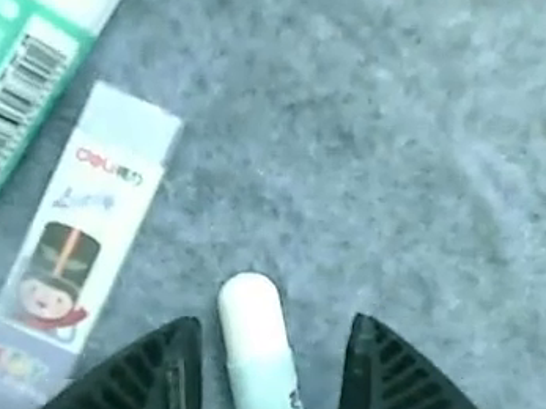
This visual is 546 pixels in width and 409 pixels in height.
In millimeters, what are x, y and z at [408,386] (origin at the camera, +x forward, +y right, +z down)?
(107, 20, 27)

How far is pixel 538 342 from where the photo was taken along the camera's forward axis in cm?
13.6

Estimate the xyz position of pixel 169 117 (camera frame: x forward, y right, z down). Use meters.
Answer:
(0.113, -0.017, -0.014)

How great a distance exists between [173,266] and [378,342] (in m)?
0.039

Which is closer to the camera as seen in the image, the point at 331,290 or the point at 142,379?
the point at 142,379

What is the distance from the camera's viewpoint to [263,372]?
12.3 cm

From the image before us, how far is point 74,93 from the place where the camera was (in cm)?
12.6

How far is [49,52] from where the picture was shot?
110 mm

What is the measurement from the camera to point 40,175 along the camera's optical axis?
0.412ft

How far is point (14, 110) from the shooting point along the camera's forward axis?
110 mm

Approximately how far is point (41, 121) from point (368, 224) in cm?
6.1

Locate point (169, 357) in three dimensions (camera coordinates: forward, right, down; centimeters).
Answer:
(11.3, -1.7, 2.5)

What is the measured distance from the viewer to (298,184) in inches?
5.12

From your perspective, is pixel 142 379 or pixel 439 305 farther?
pixel 439 305

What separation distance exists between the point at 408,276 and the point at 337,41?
4.5 centimetres

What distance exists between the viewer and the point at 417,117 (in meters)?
0.131

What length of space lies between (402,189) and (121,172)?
0.052 meters

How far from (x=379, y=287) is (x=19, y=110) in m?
0.070

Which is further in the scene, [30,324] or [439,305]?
[439,305]

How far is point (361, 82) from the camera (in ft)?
0.425
